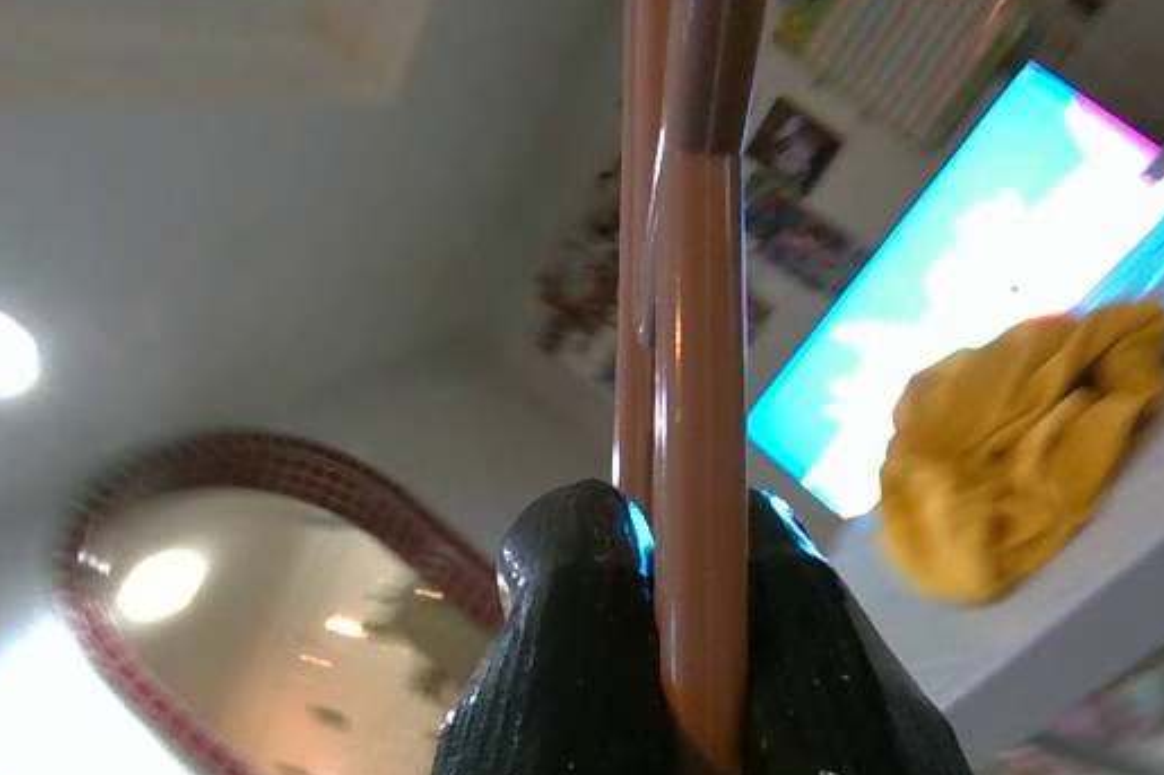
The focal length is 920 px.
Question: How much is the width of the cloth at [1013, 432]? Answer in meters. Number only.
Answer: 0.138

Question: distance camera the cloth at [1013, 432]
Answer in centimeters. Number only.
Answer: 55.0

